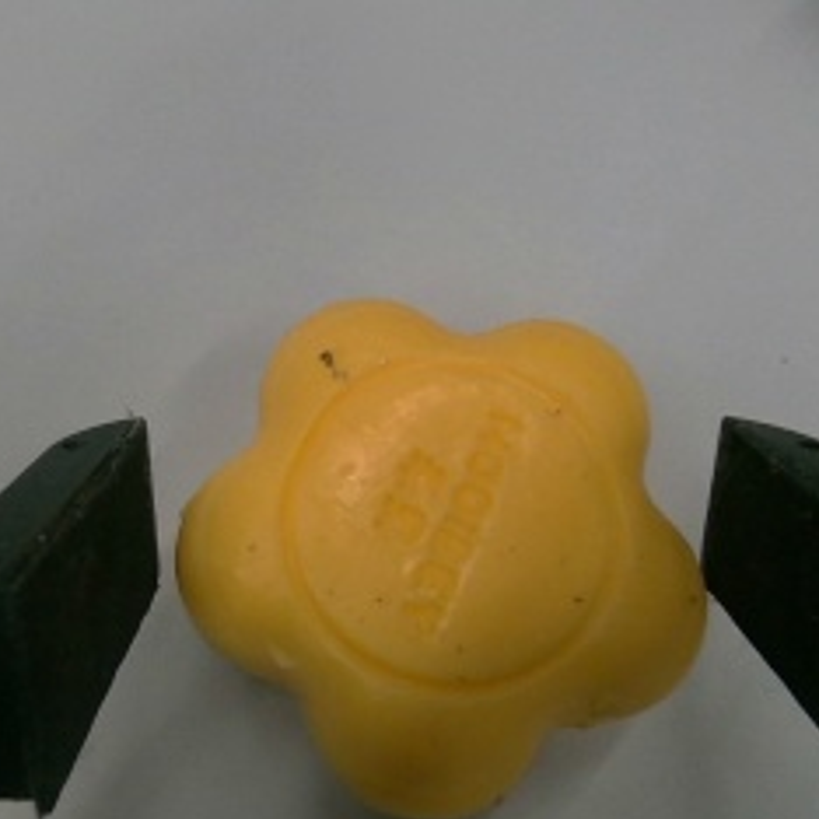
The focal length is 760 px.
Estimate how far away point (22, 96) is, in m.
0.150
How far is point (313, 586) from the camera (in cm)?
8.6
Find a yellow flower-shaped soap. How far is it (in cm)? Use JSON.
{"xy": [439, 572], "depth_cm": 8.7}
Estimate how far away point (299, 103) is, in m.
0.149
